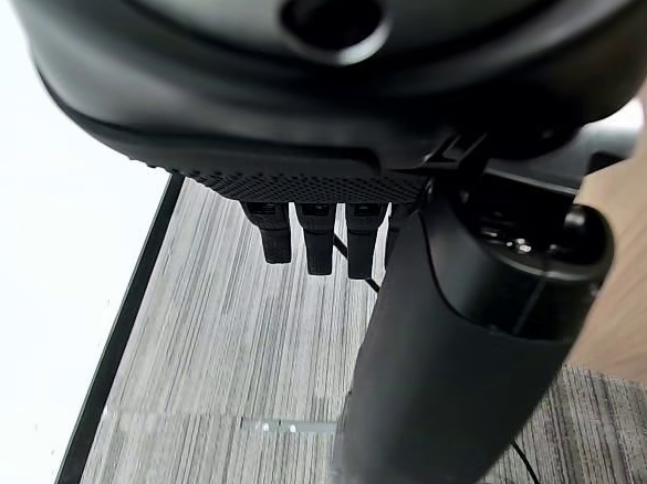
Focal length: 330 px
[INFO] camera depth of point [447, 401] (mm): 62
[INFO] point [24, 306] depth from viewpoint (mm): 666
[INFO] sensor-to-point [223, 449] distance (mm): 624
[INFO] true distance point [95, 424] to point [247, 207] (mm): 862
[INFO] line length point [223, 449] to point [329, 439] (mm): 204
